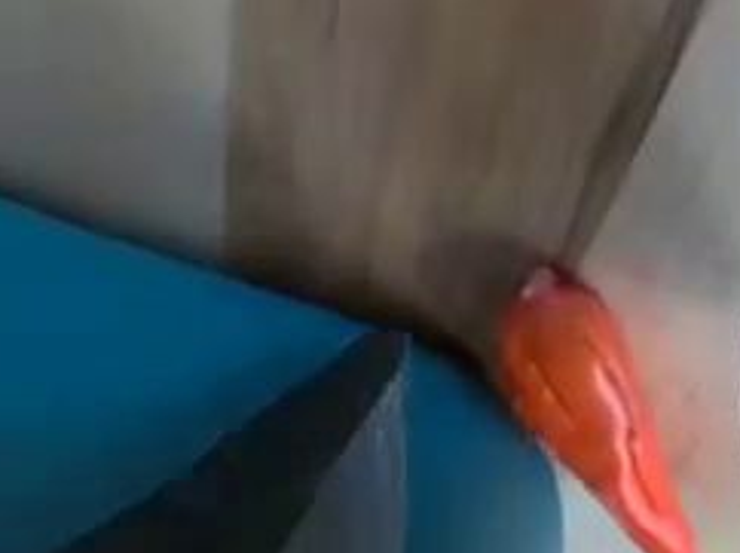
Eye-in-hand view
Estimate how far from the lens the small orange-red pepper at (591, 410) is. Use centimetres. ~11.8 cm
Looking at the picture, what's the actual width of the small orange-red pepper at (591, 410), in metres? ~0.014 m
